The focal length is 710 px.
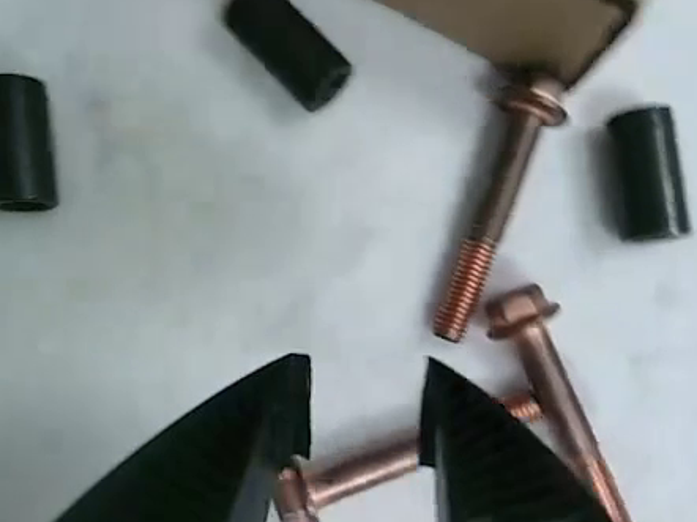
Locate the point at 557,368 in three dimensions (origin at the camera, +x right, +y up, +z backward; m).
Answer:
(0.055, -0.028, -0.187)

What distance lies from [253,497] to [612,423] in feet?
0.408

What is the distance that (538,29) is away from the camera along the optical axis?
0.182 m

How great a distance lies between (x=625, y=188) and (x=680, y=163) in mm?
15

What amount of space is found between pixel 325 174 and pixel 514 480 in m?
0.119

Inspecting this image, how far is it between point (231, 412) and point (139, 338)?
0.087 m

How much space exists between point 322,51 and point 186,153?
0.048m

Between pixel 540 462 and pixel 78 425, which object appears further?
pixel 78 425

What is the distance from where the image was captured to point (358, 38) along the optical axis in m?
0.205

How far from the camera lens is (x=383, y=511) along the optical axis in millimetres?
192

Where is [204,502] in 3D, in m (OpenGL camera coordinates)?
(-0.019, -0.032, -0.094)

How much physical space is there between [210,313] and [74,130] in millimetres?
64

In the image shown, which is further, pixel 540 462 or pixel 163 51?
pixel 163 51

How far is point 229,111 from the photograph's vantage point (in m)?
0.203

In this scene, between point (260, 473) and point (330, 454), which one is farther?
point (330, 454)

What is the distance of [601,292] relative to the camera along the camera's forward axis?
0.199 m

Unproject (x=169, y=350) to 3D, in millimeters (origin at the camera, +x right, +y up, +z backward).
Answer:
(-49, -25, -195)

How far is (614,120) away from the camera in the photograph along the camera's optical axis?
19.3cm

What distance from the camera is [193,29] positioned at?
205 millimetres

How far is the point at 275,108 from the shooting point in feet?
0.665

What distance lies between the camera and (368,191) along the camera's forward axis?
0.201 m
